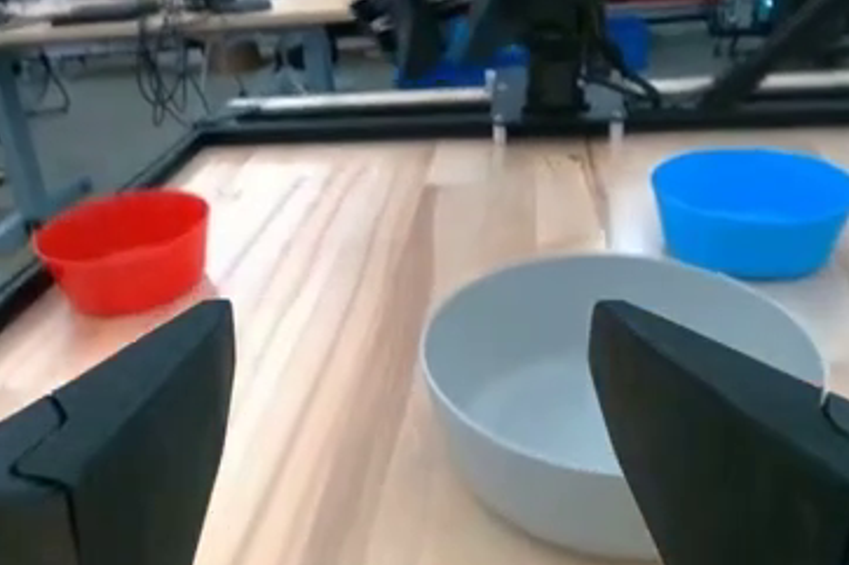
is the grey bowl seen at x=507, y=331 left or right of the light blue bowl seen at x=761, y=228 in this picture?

left

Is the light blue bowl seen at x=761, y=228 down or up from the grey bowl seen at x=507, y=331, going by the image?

up

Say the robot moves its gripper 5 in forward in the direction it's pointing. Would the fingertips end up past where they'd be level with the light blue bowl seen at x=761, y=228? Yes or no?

No.

